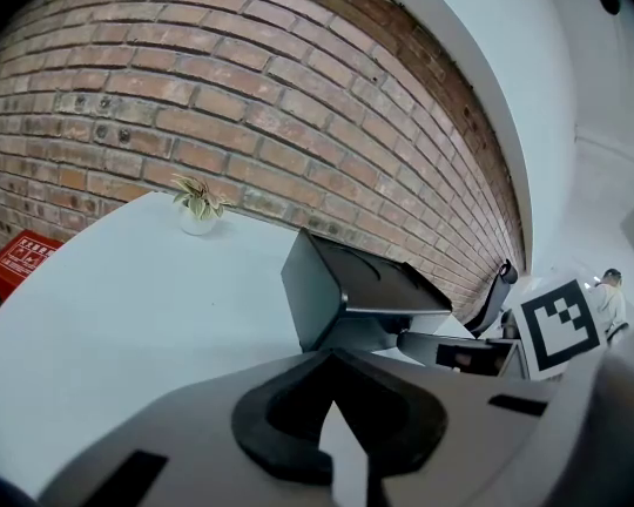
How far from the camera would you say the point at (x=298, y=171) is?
389 mm.
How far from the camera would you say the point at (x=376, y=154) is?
413 mm.
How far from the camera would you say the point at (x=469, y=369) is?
99 mm.
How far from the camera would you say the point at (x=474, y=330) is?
1032 mm.
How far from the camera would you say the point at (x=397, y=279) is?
252 mm.
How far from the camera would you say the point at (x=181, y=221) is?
224 mm.
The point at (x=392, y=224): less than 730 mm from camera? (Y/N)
Y.
